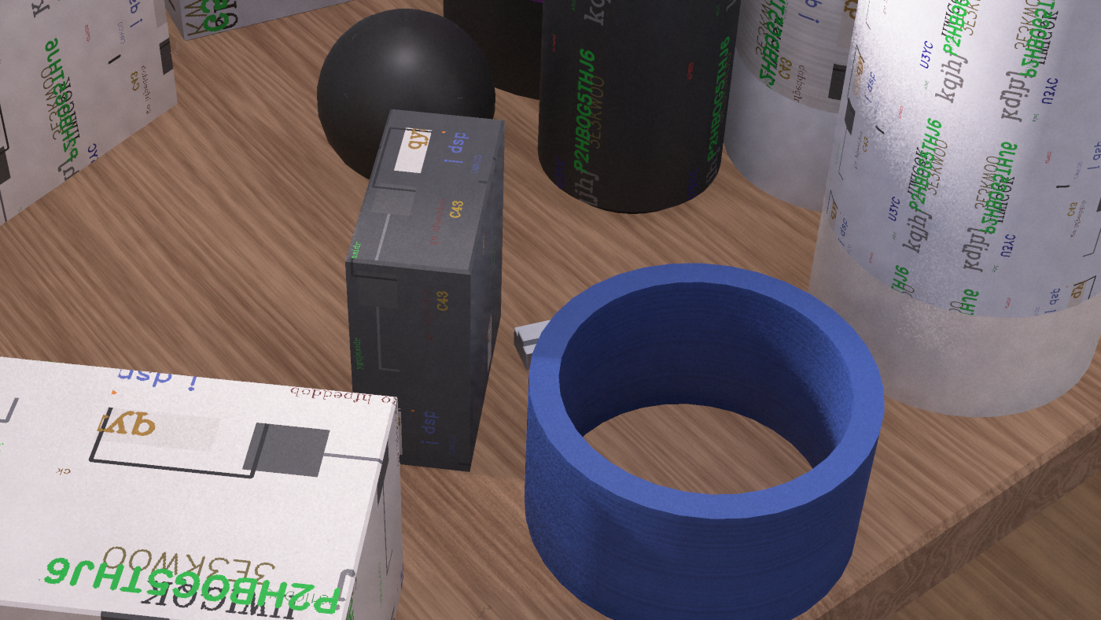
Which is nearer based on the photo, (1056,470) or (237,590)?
(237,590)

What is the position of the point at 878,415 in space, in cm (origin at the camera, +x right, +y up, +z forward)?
(8.3, -2.7, 47.3)

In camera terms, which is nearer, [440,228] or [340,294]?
[440,228]

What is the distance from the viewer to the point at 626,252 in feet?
1.925

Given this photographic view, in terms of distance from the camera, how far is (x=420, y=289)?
471 millimetres

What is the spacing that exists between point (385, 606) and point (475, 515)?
0.180ft

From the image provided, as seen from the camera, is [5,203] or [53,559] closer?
[53,559]

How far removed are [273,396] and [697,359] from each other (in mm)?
138

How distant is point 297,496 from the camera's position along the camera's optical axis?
1.371 ft

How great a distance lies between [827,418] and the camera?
506 millimetres

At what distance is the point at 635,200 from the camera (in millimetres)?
589

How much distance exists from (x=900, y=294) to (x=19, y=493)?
0.799 feet

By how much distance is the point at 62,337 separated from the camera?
55.1cm

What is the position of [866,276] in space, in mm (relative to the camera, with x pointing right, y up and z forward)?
(89, 9, 526)

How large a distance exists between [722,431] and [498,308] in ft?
0.251

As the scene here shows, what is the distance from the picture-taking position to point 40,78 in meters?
0.572

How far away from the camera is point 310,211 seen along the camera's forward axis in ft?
1.956
